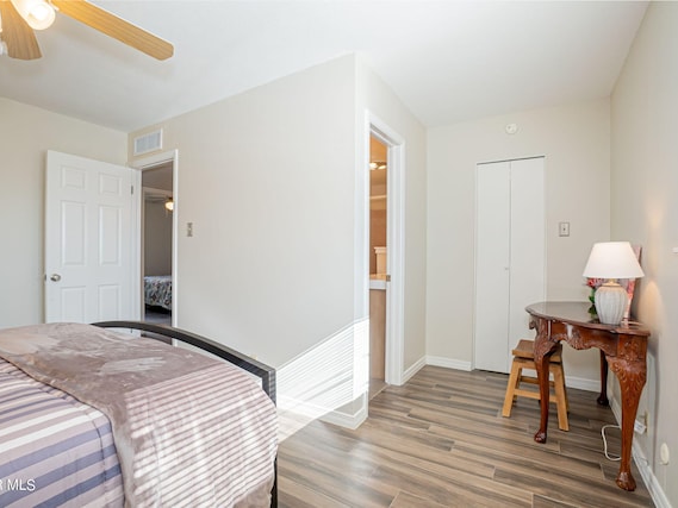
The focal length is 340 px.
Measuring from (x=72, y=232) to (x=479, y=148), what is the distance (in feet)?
13.5

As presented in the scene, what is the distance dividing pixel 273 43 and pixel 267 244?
1.40 meters

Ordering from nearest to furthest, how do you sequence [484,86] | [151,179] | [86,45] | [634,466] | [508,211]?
[634,466] < [86,45] < [484,86] < [508,211] < [151,179]

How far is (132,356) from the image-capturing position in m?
1.37

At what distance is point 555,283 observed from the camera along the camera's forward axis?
122 inches

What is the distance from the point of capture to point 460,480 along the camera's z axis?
5.69 feet

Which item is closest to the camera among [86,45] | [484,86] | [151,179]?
[86,45]

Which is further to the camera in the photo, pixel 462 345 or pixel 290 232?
pixel 462 345

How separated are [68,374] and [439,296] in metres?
3.15

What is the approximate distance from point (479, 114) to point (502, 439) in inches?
109

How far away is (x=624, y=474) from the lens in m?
1.69

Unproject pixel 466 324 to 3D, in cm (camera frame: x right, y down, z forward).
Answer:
(128, 71, 345)

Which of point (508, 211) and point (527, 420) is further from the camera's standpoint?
point (508, 211)

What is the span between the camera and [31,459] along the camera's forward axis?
755 millimetres

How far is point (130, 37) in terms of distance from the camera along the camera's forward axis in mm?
1626

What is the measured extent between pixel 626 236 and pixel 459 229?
54.1 inches

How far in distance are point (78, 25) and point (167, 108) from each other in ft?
3.86

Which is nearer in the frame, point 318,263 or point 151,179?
point 318,263

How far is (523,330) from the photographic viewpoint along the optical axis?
3236mm

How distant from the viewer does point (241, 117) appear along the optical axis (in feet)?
9.53

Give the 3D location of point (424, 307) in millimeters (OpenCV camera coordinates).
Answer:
(900, 564, 3597)

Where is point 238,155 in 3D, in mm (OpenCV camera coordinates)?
(-859, -848, 2908)

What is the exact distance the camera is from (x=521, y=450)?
2.00m
